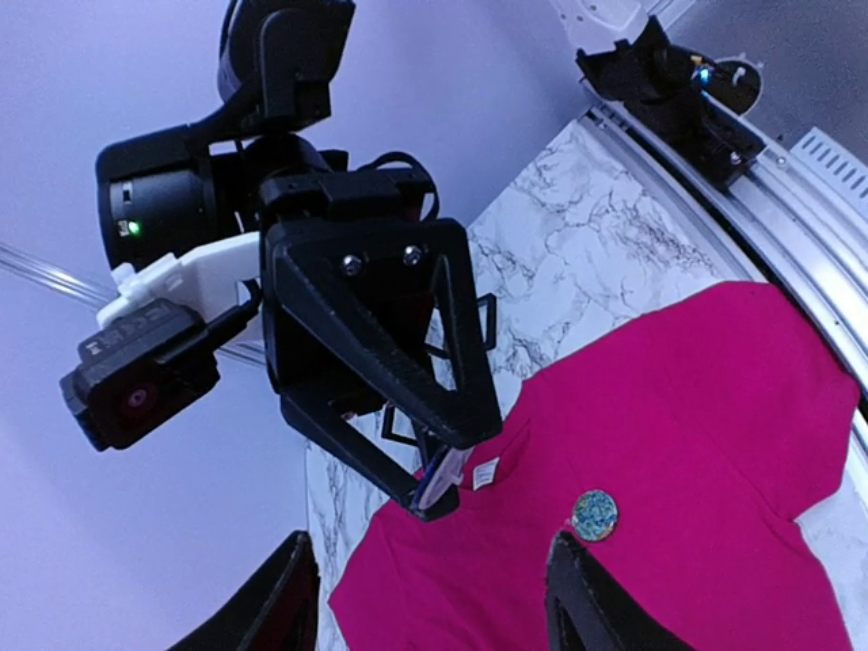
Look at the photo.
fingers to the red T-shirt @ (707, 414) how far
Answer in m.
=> 0.299
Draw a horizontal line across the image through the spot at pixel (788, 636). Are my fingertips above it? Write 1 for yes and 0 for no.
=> 1
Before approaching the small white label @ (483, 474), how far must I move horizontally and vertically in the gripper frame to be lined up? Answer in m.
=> 0.053 to the right and 0.250 down
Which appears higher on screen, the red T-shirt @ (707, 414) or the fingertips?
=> the red T-shirt @ (707, 414)
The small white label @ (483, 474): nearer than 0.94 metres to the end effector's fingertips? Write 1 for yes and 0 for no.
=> 1
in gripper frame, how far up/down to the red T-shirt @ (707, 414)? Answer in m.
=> 0.107 down
